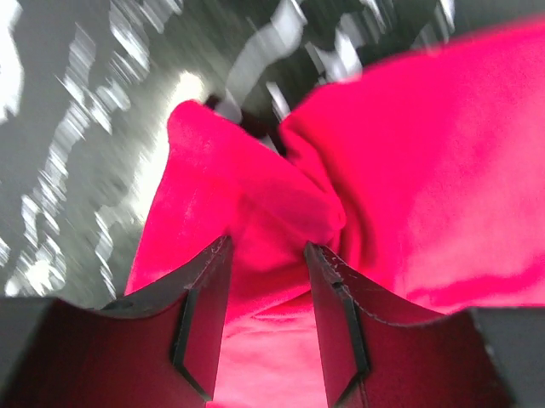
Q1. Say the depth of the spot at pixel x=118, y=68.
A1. Close to 5.0 in.

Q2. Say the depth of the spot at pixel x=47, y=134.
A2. Close to 5.4 in.

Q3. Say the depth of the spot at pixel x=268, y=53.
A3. Close to 4.8 in.

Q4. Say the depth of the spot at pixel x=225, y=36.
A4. Close to 4.8 in.

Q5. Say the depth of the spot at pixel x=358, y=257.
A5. Close to 5.6 in.

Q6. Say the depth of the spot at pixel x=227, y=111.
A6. Close to 5.2 in.

